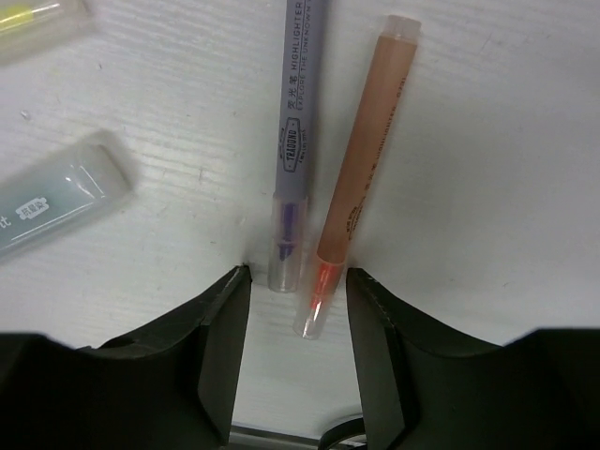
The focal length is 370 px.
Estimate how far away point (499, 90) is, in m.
0.11
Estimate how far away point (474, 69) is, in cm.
11.1
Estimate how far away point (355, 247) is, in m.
0.14
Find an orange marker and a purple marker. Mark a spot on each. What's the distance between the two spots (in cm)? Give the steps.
Orange marker: at (397, 44), depth ≈ 10.5 cm
Purple marker: at (305, 16), depth ≈ 10.4 cm
Gap in the image plane ≈ 2.7 cm
Depth gap = 10.5 - 10.4 = 0.1 cm
Distance = sqrt(gap in the image plane^2 + depth gap^2) = sqrt(2.7^2 + 0.1^2) = 2.7 cm
